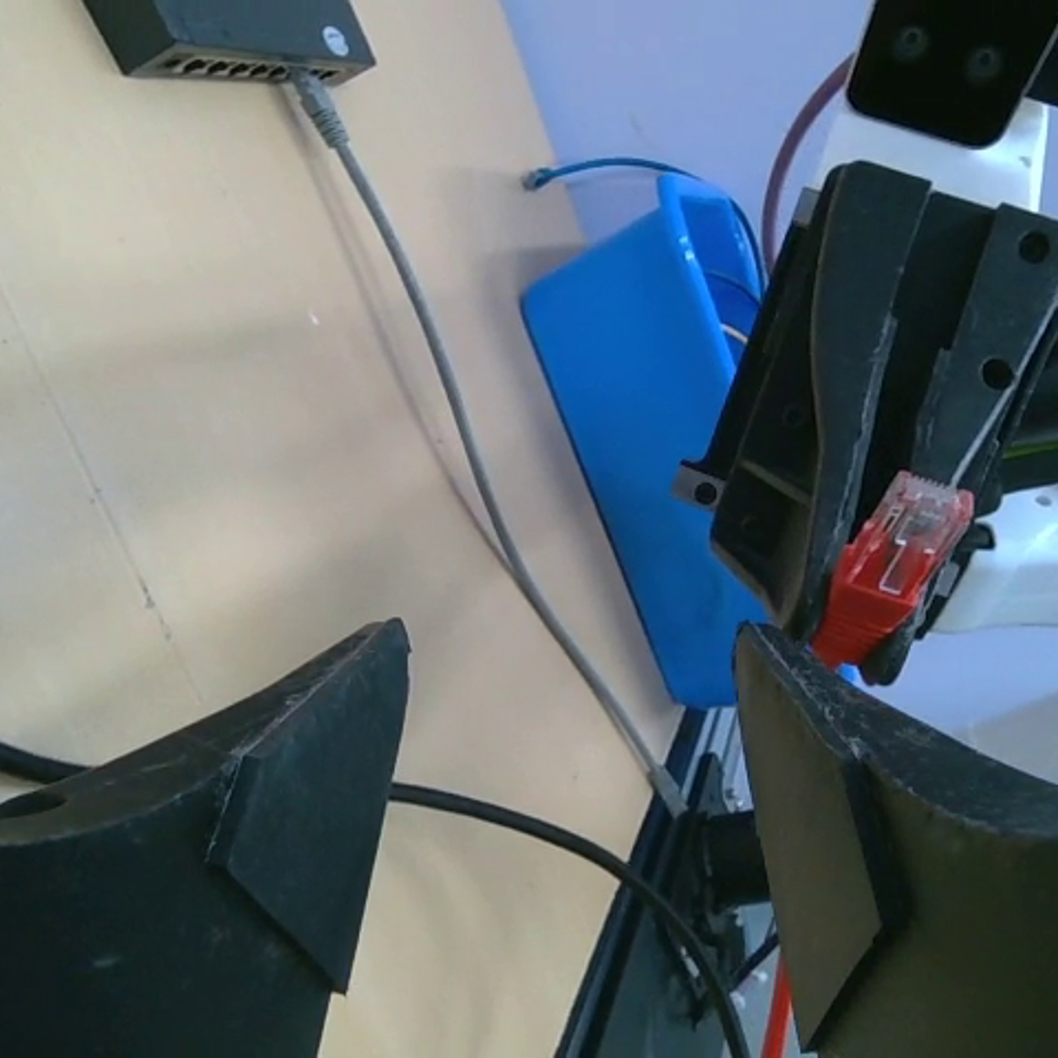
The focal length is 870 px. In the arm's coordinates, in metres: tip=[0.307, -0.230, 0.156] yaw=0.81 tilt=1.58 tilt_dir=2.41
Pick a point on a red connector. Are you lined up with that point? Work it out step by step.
Red connector: at (913, 530)
Going straight down, the gripper lands at: (14, 802)
Offset right in the image ≈ 0.014 m
Offset up in the image ≈ 0.010 m
Image right, in the arm's axes = (cos(yaw), sin(yaw)) = (cos(0.81), sin(0.81)) = (0.689, 0.724)
Image up, in the arm's axes = (-sin(yaw), cos(yaw)) = (-0.724, 0.689)
Move = offset right · image right + offset up · image up = 0.014 · (0.689, 0.724) + 0.010 · (-0.724, 0.689) = (0.002, 0.017) m
New position = tip + move = (0.307, -0.230) + (0.002, 0.017) = (0.309, -0.213) m
Length of the move = √(0.002² + 0.017²) = 0.017 m
Lined up (within 0.02 m)? 0.017 < 0.02, so yes
